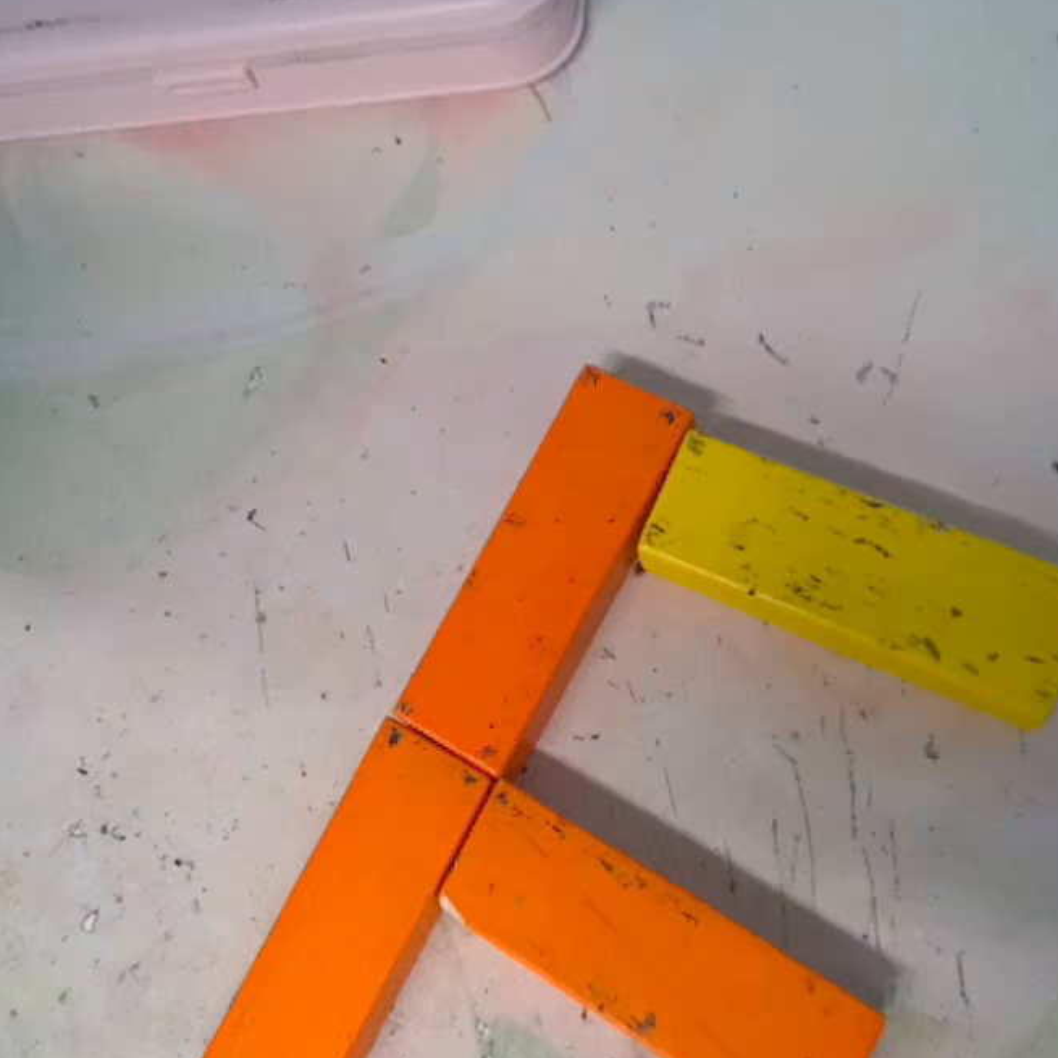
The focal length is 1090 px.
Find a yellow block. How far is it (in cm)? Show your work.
Pixel: (895, 590)
Edges: (836, 651), (893, 505)
Span in the image = √((893 − 836)² + (651 − 505)²) = 157 px
Real span ≈ 3.2 cm
Depth = focal length × real span / span in the image = 1090 × 3.2 / 157 = 22.2 cm
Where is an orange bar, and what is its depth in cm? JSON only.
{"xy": [724, 1007], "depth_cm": 21.5}
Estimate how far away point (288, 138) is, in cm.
31.6
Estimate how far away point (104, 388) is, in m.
0.307
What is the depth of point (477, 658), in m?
0.244
